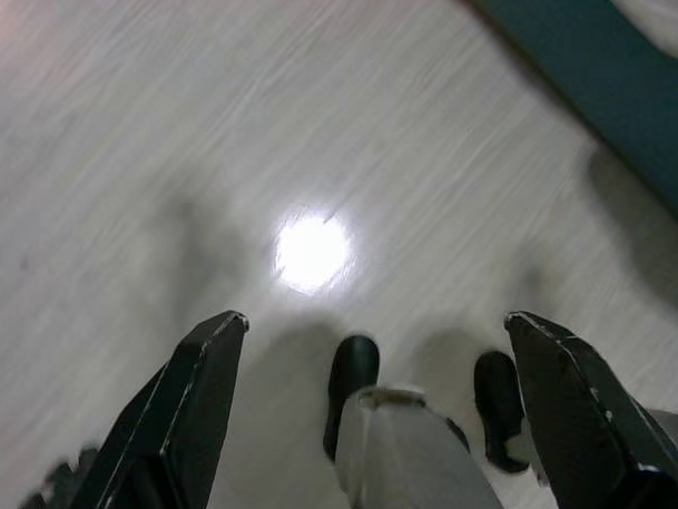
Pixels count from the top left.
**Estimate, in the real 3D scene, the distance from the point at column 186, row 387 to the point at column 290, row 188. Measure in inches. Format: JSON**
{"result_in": 23.5}

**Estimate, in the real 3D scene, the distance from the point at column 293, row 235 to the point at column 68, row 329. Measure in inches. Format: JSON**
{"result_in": 13.2}

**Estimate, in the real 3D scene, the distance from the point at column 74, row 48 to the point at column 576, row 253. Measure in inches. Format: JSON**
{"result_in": 32.1}

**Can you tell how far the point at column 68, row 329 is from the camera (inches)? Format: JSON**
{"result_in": 24.7}

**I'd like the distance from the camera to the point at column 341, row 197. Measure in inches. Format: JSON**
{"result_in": 26.4}

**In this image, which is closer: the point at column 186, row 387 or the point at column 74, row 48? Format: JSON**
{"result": "point at column 186, row 387"}

